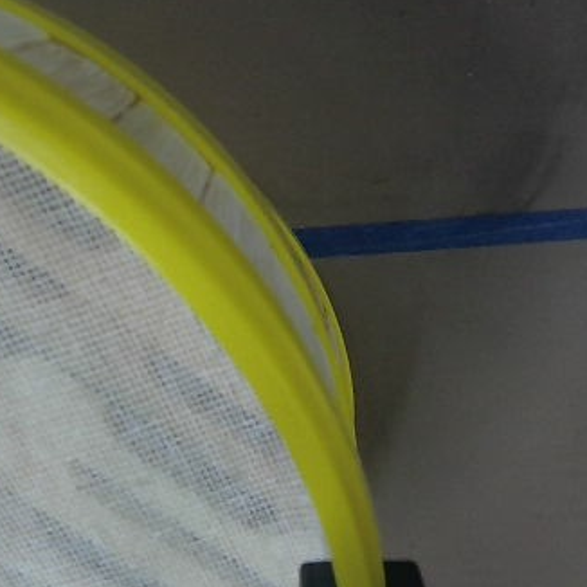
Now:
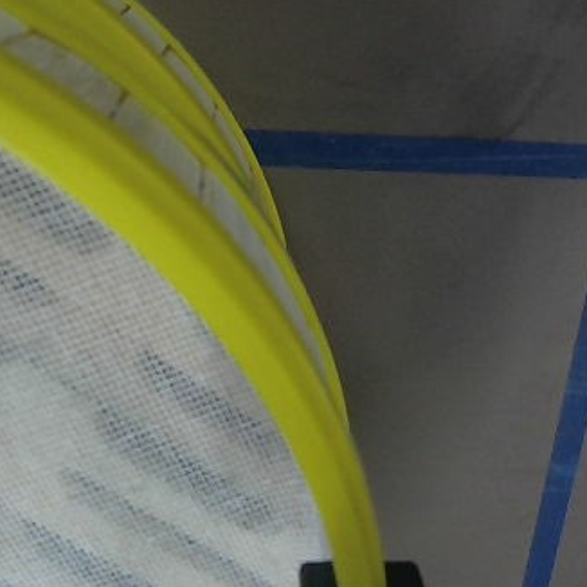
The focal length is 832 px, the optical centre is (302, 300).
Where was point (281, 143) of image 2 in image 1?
[326, 237]
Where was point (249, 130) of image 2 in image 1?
[297, 229]
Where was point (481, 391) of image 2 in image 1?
[537, 441]
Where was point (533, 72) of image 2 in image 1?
[542, 151]
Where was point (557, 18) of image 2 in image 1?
[556, 103]
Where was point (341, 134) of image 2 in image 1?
[377, 223]
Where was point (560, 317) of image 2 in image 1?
out of view
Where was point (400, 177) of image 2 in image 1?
[434, 254]
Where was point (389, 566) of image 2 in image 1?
on the gripper
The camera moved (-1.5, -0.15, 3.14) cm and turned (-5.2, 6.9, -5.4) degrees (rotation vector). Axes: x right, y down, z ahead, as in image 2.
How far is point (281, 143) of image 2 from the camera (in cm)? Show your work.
Same point in image 1: (326, 237)
Lens distortion: small
Corrected for the turn = (326, 237) rotated by (5.2, -6.9, 5.4) degrees = (235, 158)
Disparity in x = 235 - 281 = -46 px
Pixels from centre = 235 - 302 = -67 px
Depth = (focal length × move right - pixels from centre × move ahead) / disparity = (832 × (-1.5) - (-67) × 3.14) / (-46) = (-1248 - (-210.38)) / (-46) = -1037.62 / (-46) = 22.6 cm
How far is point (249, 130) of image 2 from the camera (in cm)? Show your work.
Same point in image 1: (297, 229)
Lens distortion: small
Corrected for the turn = (297, 229) rotated by (5.2, -6.9, 5.4) degrees = (206, 146)
Disparity in x = 206 - 249 = -43 px
Pixels from centre = 206 - 302 = -96 px
Depth = (focal length × move right - pixels from centre × move ahead) / disparity = (832 × (-1.5) - (-96) × 3.14) / (-43) = (-1248 - (-301.44)) / (-43) = -946.56 / (-43) = 22.0 cm
